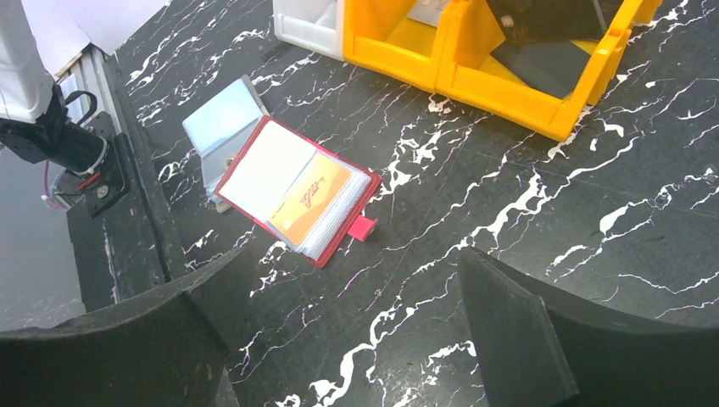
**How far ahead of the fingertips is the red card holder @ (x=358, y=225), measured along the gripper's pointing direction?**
5.0 in along the approach axis.

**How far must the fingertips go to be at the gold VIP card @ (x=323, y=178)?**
Approximately 8.6 in.

